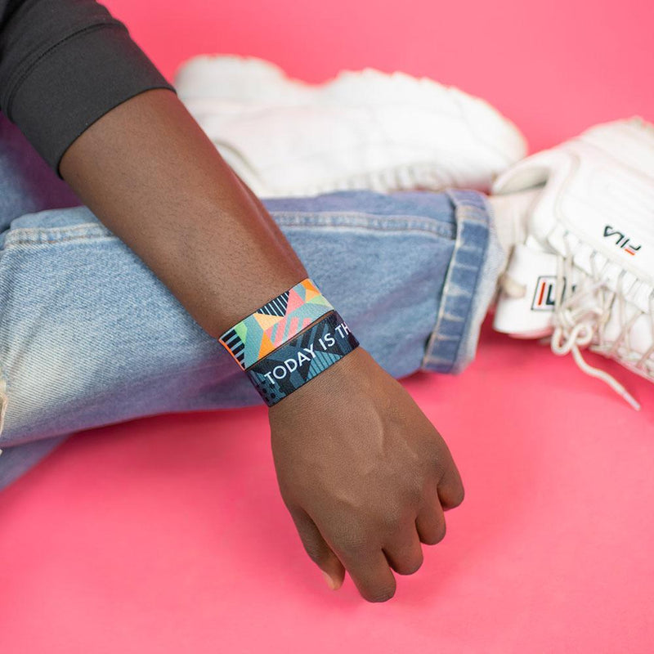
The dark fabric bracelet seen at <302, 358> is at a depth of sixty-two centimetres.
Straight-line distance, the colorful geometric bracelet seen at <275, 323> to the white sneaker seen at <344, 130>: thirty-five centimetres.
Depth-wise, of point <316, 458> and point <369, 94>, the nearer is point <316, 458>.
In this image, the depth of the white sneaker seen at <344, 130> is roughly ninety-three centimetres.
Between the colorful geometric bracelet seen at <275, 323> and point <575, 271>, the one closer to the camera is the colorful geometric bracelet seen at <275, 323>.
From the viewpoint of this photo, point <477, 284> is seventy-seven centimetres away.
